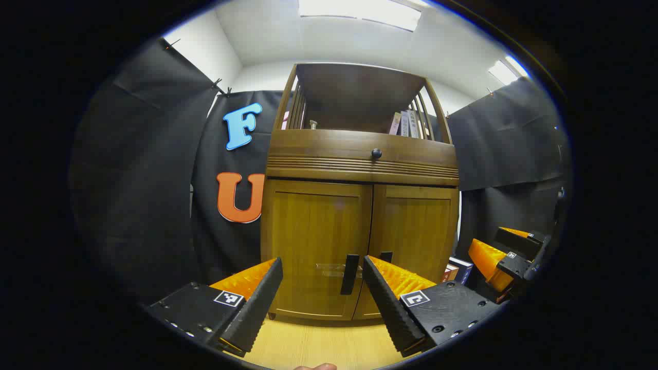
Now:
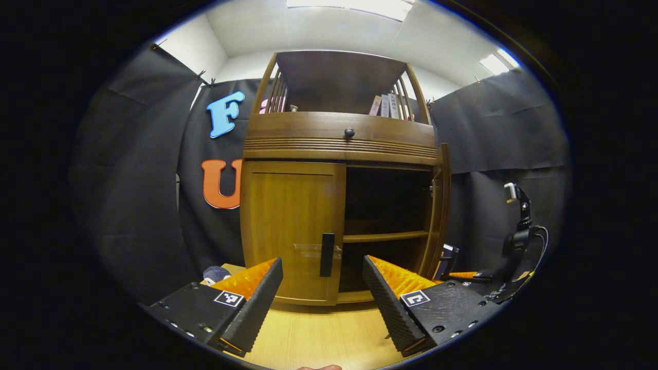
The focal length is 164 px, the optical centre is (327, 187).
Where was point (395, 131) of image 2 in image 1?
[419, 151]
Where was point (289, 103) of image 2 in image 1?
[308, 118]
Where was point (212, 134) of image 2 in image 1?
[228, 146]
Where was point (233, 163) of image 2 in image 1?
[250, 177]
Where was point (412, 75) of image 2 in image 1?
[431, 91]
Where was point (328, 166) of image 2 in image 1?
[355, 188]
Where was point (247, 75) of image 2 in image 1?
[264, 86]
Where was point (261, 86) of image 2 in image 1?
[282, 99]
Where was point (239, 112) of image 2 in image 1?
[256, 124]
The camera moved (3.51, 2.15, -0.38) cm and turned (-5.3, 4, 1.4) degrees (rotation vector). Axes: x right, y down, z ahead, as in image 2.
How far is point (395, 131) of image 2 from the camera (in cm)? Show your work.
Match in image 1: (419, 151)
Lens distortion: too large to triangulate
Estimated depth ≈ 39.8 cm
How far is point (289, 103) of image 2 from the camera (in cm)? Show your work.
Match in image 1: (308, 118)
Lens distortion: too large to triangulate
Estimated depth ≈ 82.0 cm
